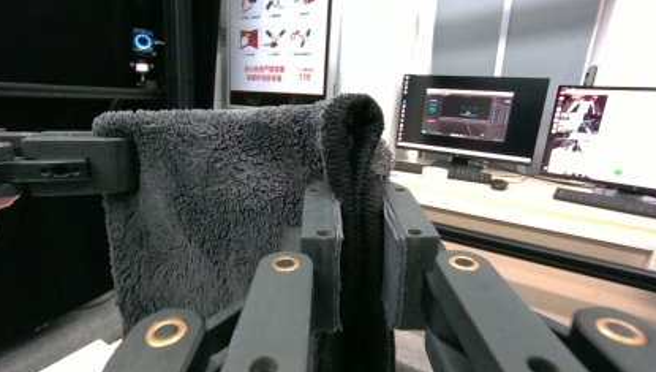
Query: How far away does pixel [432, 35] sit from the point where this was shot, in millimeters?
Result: 1789 mm
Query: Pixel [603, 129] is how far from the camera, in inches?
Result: 50.2 in
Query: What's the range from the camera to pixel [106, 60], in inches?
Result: 49.3 in
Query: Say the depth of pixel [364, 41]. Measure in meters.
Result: 1.420 m
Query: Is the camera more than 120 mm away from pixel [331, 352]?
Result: No
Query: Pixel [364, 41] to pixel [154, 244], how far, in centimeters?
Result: 143.2 cm
